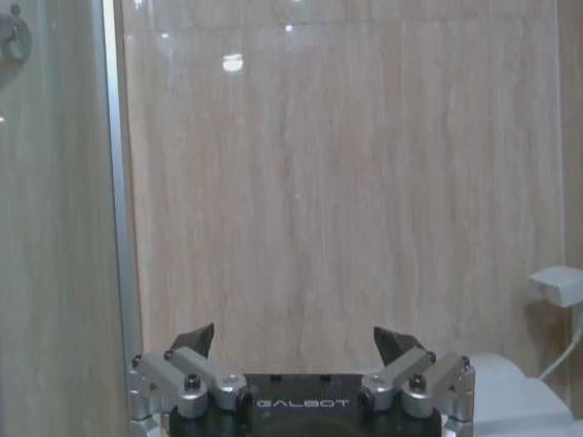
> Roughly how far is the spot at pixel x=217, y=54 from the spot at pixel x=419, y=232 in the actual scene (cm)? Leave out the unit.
56.7
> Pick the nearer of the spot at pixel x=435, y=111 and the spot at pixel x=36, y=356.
spot at pixel x=36, y=356
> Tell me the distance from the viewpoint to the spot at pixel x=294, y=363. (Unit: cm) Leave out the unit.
76.7
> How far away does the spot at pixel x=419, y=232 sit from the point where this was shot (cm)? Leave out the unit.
80.2
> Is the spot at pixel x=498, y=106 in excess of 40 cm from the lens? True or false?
True.
